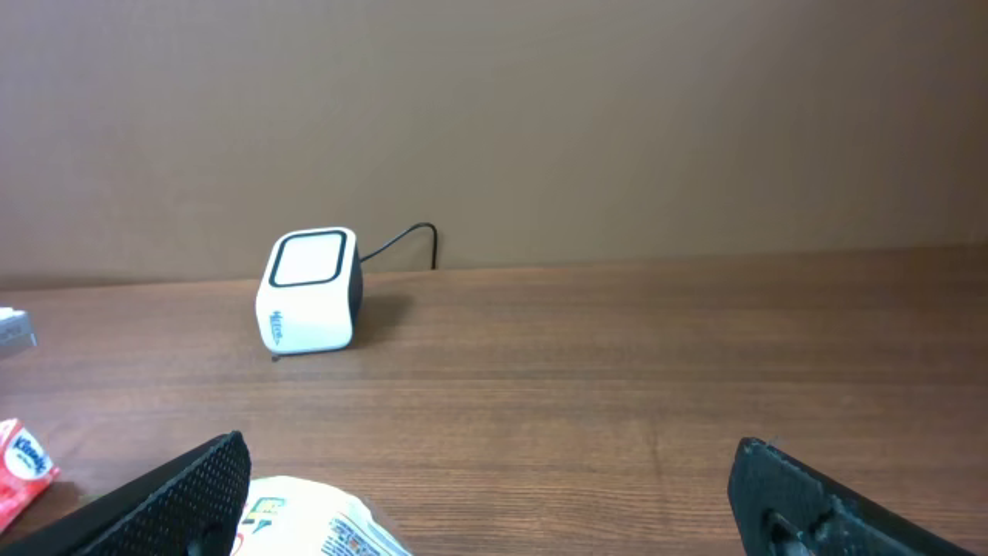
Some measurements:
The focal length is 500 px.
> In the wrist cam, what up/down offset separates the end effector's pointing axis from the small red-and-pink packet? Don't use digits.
down one hundred ninety-three millimetres
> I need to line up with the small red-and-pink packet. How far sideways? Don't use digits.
left three hundred eighteen millimetres
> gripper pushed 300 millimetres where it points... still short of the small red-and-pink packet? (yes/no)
no
